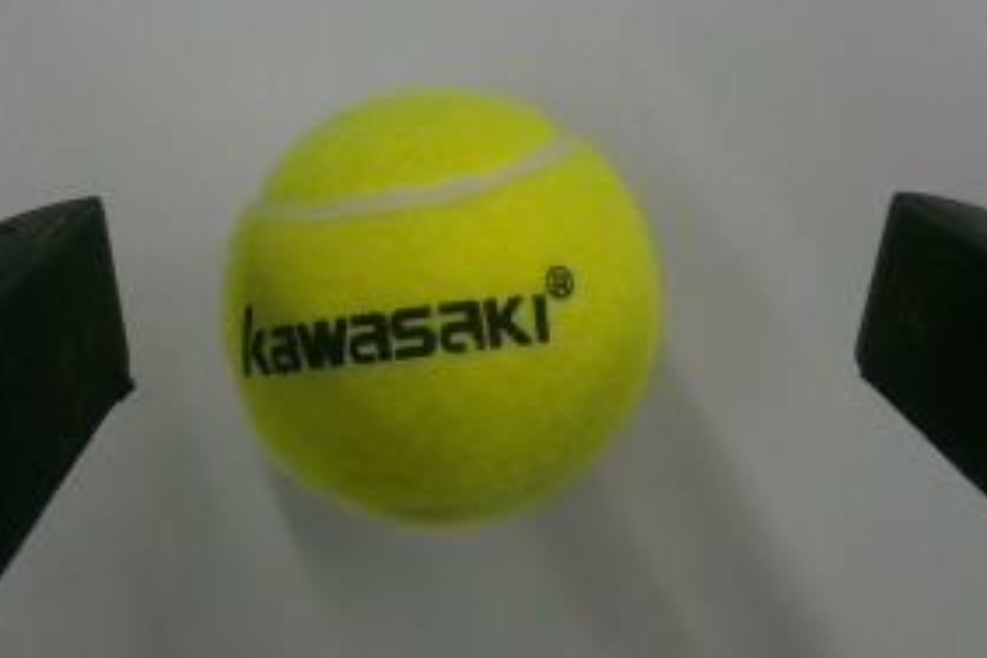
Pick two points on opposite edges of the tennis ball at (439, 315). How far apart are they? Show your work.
Physical size: about 5.9 cm
Edge pixels: (439, 89), (439, 523)
Apparent size = 523 - 89 = 434 px
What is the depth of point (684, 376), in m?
0.15
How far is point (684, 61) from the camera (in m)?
0.17
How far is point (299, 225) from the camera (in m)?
0.10
